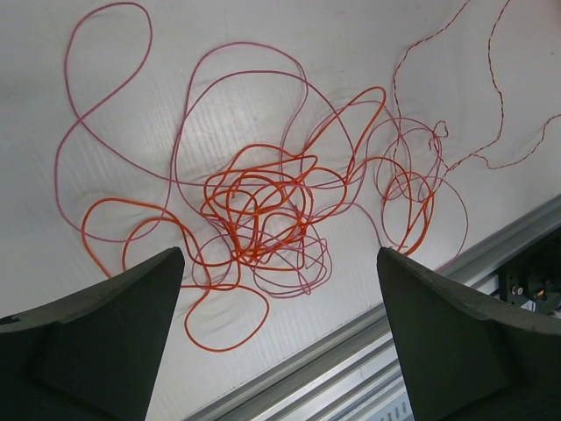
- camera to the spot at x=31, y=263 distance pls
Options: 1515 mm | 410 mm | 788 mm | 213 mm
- 213 mm
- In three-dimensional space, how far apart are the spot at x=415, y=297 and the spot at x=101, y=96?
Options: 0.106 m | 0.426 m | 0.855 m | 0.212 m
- 0.212 m
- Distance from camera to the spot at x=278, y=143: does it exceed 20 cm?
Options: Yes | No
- Yes
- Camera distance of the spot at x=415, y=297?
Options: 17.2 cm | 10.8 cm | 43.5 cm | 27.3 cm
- 10.8 cm
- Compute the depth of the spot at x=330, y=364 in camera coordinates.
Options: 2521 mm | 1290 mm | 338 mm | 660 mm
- 338 mm
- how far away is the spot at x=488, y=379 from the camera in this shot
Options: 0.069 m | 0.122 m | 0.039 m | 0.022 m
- 0.069 m
